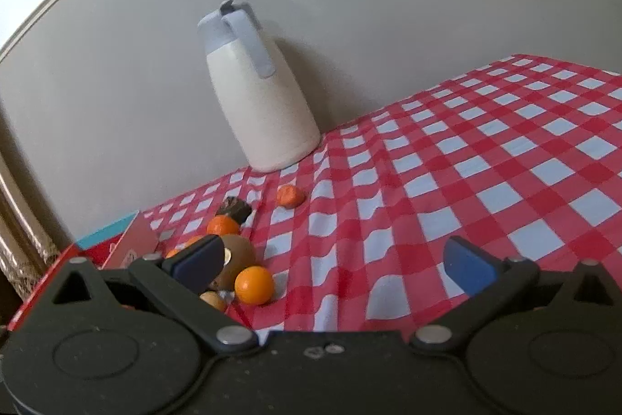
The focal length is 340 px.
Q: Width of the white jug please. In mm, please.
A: 115
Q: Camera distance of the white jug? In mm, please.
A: 469
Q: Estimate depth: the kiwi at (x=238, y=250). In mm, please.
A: 277
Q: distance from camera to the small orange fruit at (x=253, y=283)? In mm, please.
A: 240
